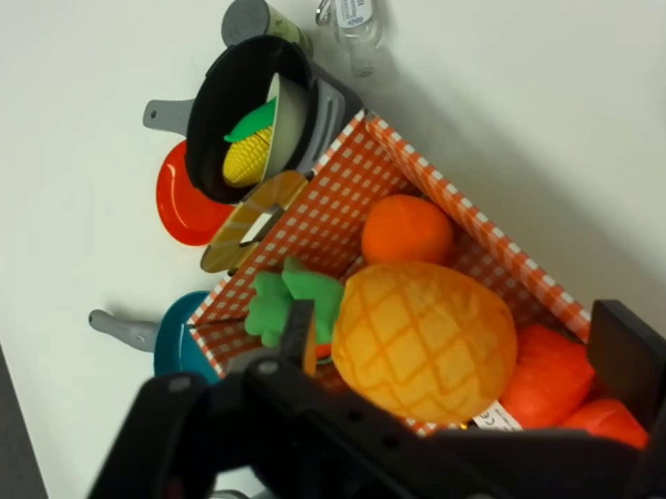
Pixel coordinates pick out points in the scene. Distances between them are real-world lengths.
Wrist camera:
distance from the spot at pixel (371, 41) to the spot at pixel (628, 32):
17.1 cm.
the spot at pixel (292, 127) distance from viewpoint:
31.8 cm.
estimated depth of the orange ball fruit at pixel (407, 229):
30.8 cm.
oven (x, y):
No oven in this image.
